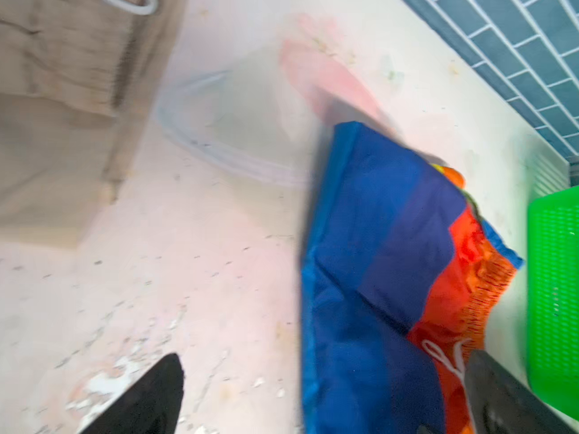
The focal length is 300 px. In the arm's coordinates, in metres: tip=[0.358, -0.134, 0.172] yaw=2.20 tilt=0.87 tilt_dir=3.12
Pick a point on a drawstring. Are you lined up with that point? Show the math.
Drawstring: at (138, 9)
Where the gripper would land if lowered vertically: (190, 299)
Error right in the picture ≈ -0.054 m
Error up in the picture ≈ 0.173 m
Picture right, in the arm's axes = (cos(yaw), sin(yaw)) = (cos(2.20), sin(2.20)) = (-0.589, 0.808)
Picture up, in the arm's axes = (-sin(yaw), cos(yaw)) = (-0.808, -0.589)
Move = error right · picture right + error up · picture up = -0.054 · (-0.589, 0.808) + 0.173 · (-0.808, -0.589) = (-0.108, -0.146) m
Goal = tip + move = (0.358, -0.134) + (-0.108, -0.146) = (0.250, -0.280) m
Length of the move = √((-0.108)² + (-0.146)²) = 0.182 m
Lined up (within 0.02 m)? 0.182 ≥ 0.02, so no
